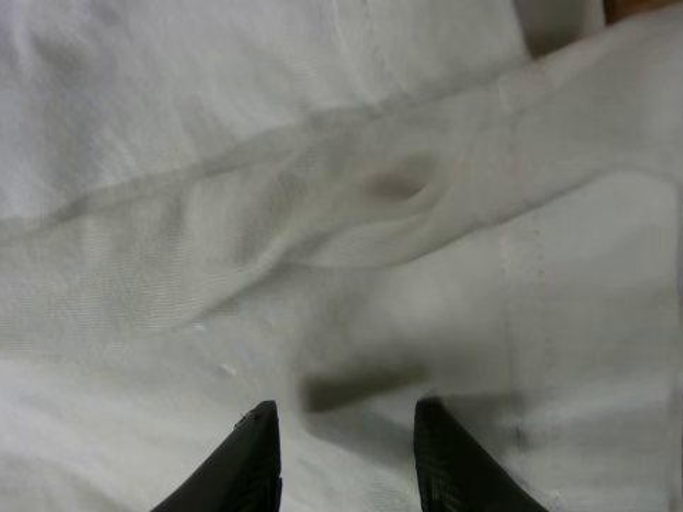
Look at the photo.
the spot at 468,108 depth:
74 millimetres
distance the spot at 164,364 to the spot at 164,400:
11 millimetres
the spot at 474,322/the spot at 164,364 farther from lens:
the spot at 164,364
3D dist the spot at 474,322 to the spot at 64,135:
94 millimetres
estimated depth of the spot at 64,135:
100 millimetres
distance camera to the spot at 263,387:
106 millimetres
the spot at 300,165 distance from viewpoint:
86 millimetres
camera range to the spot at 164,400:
115 millimetres
